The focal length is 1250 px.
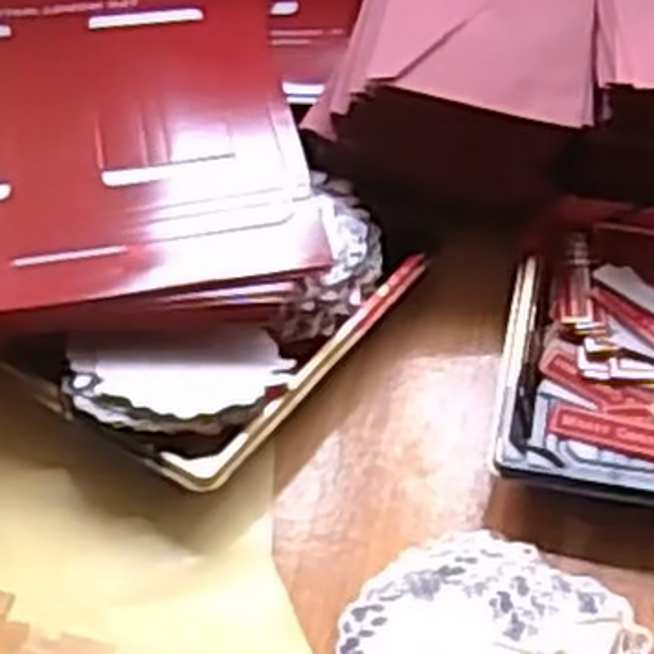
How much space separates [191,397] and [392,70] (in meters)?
0.17

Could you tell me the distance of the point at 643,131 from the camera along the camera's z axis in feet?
1.75

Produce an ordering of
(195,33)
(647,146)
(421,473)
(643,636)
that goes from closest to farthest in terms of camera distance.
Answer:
(643,636)
(421,473)
(647,146)
(195,33)

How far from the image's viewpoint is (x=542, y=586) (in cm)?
44.4

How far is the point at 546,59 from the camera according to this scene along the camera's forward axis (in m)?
0.55

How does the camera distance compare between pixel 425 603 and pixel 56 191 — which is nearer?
pixel 425 603

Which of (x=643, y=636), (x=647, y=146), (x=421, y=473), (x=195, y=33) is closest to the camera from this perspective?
(x=643, y=636)

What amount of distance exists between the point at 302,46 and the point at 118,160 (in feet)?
0.45

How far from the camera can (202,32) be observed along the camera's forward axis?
2.058 feet

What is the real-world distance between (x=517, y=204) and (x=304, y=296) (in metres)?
0.11

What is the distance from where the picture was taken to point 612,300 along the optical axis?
528 millimetres

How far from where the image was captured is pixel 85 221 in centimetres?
52.3

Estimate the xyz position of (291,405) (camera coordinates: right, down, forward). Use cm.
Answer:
(-1.4, 2.9, 48.6)

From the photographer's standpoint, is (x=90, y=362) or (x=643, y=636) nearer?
(x=643, y=636)

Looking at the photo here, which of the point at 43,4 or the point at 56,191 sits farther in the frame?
the point at 43,4

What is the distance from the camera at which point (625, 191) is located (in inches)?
21.48

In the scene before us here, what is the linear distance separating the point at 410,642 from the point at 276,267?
0.16 meters

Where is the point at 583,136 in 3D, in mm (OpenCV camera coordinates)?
(112, -83, 544)

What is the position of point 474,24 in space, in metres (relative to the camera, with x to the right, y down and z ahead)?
(0.066, -0.134, 0.549)

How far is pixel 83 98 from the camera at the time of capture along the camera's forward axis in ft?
1.91

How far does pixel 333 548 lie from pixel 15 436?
5.27 inches

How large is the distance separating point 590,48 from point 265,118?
0.15m

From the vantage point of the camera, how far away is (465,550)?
1.498 feet
